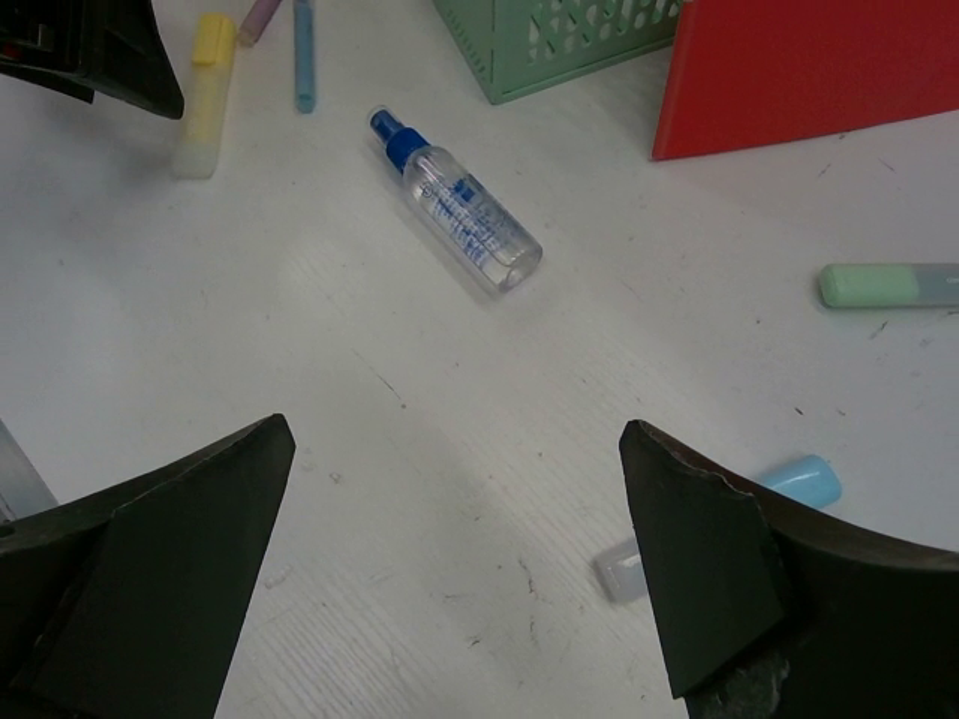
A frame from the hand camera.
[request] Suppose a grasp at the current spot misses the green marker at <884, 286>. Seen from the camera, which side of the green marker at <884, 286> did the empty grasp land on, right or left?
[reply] Left.
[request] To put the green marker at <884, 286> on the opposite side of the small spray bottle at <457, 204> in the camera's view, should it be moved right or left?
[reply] Left.
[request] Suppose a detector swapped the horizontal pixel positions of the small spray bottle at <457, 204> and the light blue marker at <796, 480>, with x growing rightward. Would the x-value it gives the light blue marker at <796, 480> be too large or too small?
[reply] Too small.
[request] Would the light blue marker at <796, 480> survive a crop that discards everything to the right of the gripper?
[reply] No.
